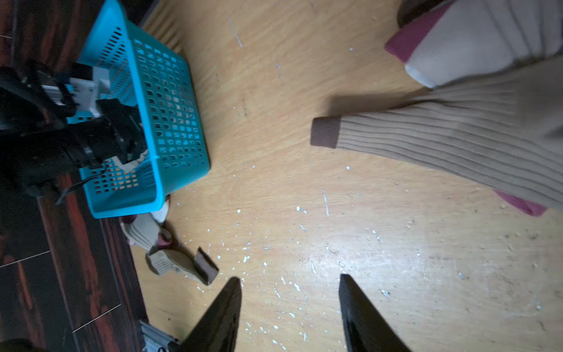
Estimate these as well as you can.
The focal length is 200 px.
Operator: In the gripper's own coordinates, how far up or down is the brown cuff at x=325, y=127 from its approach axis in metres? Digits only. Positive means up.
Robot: 0.039
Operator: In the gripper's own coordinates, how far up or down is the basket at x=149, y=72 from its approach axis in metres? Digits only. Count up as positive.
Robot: 0.085
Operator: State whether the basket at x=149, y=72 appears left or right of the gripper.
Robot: left
